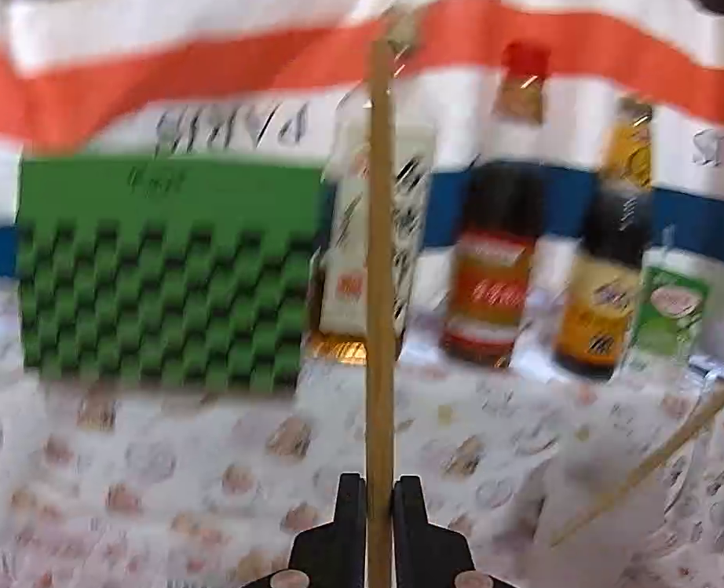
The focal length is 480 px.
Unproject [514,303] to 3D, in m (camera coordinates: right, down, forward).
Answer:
(0.112, 0.005, 0.343)

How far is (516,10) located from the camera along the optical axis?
0.339 meters

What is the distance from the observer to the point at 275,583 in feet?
0.238

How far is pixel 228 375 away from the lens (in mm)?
264

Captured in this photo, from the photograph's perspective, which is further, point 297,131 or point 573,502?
point 297,131

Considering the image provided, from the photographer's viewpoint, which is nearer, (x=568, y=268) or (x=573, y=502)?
(x=573, y=502)

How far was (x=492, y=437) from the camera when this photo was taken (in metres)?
0.336

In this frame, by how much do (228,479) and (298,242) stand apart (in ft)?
0.552

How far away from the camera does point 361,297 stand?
322 millimetres

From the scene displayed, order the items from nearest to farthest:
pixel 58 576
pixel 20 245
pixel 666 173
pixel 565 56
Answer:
1. pixel 20 245
2. pixel 58 576
3. pixel 565 56
4. pixel 666 173

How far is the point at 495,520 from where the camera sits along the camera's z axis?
0.359 metres

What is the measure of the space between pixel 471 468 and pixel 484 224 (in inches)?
7.13

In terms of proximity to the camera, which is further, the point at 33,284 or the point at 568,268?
the point at 568,268

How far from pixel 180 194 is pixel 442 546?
0.209 metres

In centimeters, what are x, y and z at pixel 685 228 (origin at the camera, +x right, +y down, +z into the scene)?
(32.0, -7.7, 40.2)

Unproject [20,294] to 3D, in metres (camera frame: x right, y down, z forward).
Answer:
(-0.193, -0.007, 0.225)

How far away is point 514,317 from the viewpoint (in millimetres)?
348

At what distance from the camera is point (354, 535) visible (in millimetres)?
90

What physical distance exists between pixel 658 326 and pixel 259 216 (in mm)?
361

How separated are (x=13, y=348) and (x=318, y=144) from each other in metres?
0.271

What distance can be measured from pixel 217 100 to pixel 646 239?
1.180 feet

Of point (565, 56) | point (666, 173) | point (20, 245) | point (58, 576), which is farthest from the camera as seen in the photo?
point (666, 173)

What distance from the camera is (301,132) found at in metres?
0.373
